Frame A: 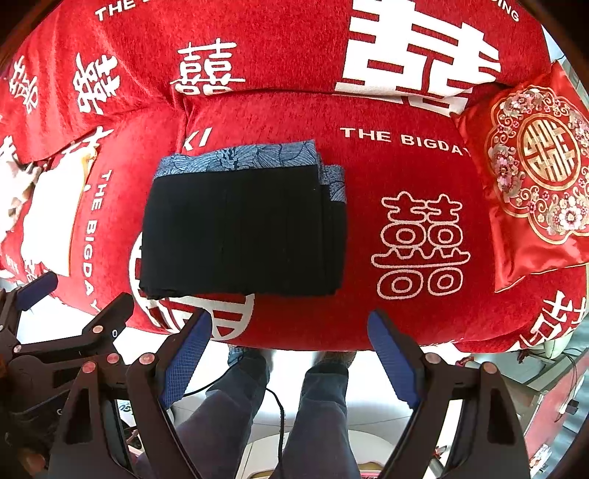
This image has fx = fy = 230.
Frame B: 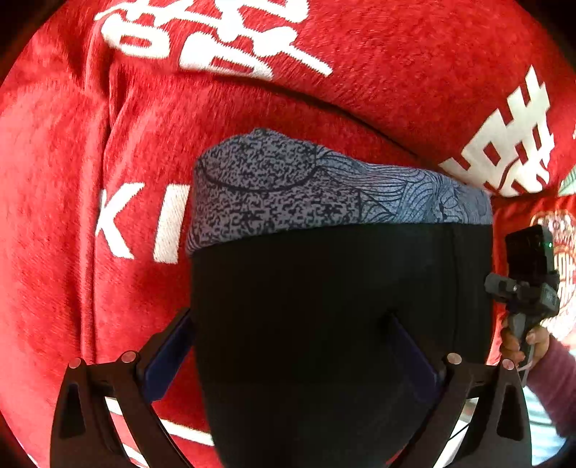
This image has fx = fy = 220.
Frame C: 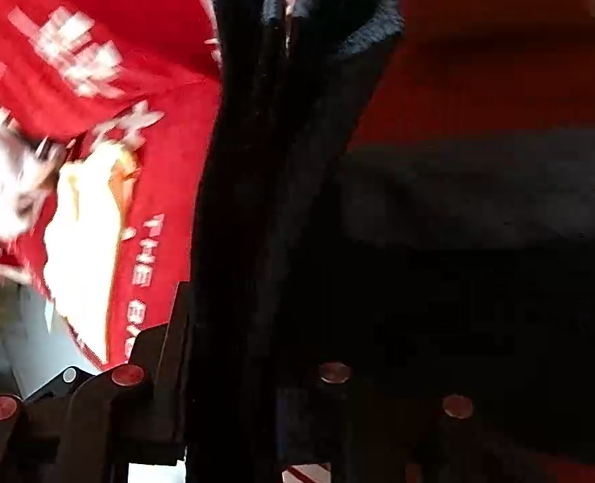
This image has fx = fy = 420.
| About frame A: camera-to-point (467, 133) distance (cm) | 34.7 |
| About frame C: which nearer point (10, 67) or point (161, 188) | point (161, 188) |
